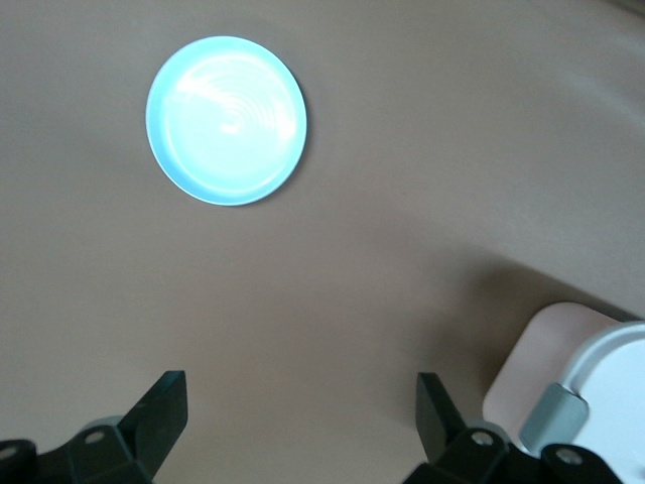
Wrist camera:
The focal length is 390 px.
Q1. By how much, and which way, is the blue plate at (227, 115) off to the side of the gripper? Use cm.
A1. left 10.4

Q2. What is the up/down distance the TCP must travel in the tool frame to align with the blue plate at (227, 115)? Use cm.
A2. up 18.8

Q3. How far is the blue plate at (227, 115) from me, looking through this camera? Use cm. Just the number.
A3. 45.1

